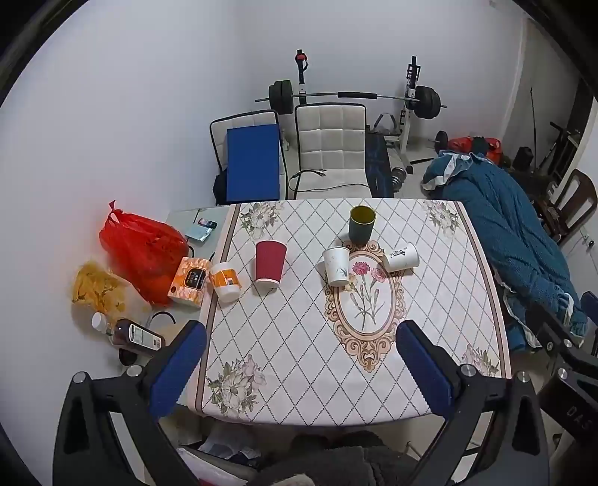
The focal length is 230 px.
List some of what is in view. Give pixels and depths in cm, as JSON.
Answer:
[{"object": "dark green cup", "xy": [361, 224], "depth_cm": 60.0}, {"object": "table", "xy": [374, 404], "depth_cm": 44.1}, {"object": "white paper cup", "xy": [336, 265], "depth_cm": 59.3}, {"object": "red ribbed paper cup", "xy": [270, 265], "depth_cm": 60.9}, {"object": "white printed cup", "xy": [402, 256], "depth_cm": 58.7}]

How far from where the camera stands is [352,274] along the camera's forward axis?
25.32 inches

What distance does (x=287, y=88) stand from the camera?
160.9 cm

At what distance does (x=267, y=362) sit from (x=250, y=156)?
3.538 feet

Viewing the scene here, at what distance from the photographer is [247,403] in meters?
0.470

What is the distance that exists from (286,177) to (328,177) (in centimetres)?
27.0

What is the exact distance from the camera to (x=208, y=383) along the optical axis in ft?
1.648

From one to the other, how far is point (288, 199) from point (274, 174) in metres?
0.177

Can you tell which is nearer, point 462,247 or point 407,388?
point 407,388

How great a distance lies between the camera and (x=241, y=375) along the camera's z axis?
0.513m

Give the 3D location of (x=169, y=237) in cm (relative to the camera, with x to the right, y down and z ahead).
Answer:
(-41.2, -5.1, 63.7)

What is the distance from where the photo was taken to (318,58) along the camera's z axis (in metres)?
1.569

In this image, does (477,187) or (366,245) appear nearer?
(366,245)

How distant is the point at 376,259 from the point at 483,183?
1478 millimetres

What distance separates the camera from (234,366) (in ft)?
1.729

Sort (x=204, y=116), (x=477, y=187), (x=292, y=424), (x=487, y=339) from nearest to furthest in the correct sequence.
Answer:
(x=292, y=424), (x=487, y=339), (x=204, y=116), (x=477, y=187)

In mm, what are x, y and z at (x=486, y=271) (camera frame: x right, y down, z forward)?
(630, 60, 584)

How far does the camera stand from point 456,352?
0.473 m
